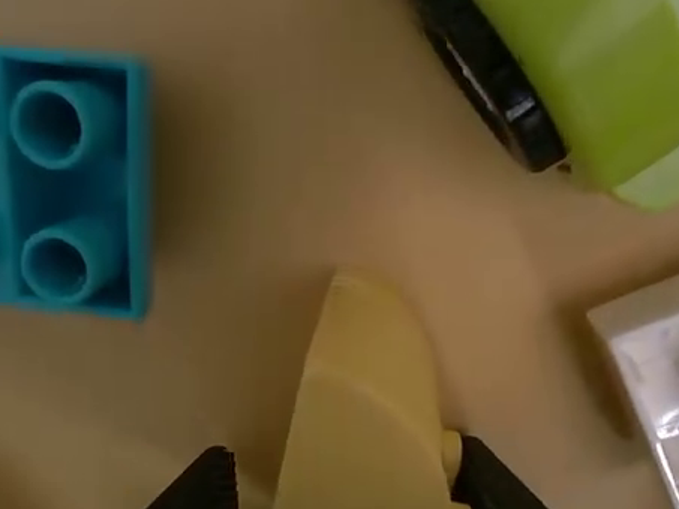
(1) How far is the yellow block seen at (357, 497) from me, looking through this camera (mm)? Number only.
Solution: 64
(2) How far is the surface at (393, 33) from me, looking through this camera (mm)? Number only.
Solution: 79
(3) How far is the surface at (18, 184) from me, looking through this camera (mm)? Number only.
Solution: 73
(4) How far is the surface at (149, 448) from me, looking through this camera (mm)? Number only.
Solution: 104
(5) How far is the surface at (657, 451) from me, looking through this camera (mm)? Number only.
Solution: 82
